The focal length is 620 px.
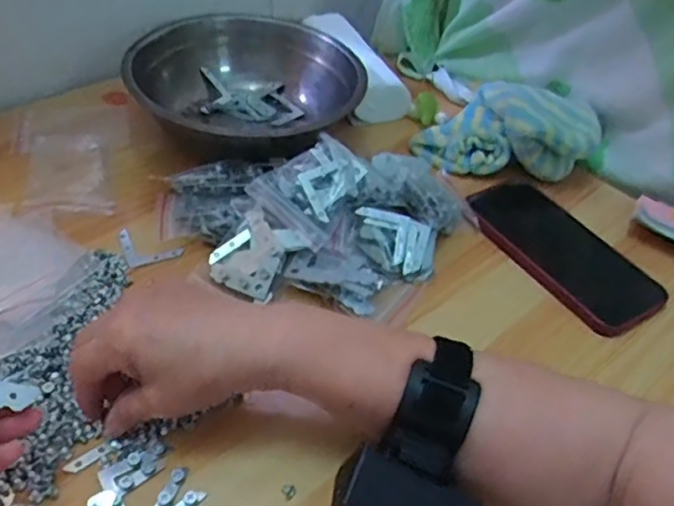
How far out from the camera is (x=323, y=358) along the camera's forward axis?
316mm

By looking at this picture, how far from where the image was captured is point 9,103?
0.592 metres

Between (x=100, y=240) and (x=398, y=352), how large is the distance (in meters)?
0.264

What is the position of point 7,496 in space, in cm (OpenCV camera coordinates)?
(-17.6, 13.0, 32.3)

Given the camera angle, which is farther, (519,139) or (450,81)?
(450,81)

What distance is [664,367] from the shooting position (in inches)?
19.05

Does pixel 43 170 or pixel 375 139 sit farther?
pixel 375 139

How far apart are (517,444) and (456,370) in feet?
0.151

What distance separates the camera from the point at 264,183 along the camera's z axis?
458mm

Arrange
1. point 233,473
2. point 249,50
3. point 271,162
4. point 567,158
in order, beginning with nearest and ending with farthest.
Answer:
point 233,473 < point 271,162 < point 567,158 < point 249,50

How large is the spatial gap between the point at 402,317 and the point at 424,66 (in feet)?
1.185

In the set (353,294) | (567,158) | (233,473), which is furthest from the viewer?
(567,158)

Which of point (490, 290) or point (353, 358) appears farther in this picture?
point (490, 290)

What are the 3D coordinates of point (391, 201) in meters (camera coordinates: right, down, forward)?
(0.043, -0.041, 0.497)

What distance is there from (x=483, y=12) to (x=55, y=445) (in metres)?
0.530

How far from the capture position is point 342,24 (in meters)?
0.714

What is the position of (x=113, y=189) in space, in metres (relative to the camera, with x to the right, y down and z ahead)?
(-0.187, -0.053, 0.511)

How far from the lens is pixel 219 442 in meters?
0.361

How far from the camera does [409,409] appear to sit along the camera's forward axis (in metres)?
0.320

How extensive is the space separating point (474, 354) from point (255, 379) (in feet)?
0.393

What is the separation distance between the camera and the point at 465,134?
1.891ft

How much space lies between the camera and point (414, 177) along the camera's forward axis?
0.508 meters

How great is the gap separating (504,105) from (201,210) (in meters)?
0.306
